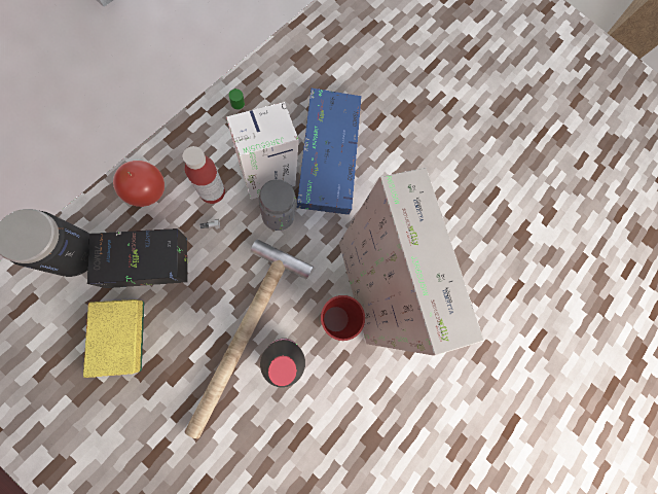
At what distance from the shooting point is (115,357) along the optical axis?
55.7 cm

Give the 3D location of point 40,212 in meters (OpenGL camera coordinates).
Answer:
(-0.400, 0.048, -0.502)

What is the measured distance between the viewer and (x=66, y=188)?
4.626 feet

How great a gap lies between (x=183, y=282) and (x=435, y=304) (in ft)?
1.452

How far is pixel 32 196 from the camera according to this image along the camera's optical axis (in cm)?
138.9

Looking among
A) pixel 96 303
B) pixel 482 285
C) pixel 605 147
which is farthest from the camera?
pixel 605 147

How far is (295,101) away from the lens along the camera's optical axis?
726mm

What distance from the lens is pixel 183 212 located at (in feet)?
2.133

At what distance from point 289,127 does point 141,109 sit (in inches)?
51.22

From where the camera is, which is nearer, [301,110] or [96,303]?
[96,303]

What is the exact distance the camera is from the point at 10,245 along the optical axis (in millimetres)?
487

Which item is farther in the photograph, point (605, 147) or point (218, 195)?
point (605, 147)

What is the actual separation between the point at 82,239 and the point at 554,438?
861 mm

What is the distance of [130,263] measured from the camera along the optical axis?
0.560m

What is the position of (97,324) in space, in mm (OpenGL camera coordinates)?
(-361, -121, -564)

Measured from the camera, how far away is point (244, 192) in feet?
2.203

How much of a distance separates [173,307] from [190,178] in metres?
0.219

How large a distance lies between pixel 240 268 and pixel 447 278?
15.37 inches

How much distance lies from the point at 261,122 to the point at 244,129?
0.026 metres

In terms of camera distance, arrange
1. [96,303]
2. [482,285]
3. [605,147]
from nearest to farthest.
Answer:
[96,303]
[482,285]
[605,147]

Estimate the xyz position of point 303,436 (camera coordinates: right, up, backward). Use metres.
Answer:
(-0.041, -0.310, -0.592)

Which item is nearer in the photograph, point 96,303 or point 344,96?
point 96,303

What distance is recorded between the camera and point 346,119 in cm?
69.4
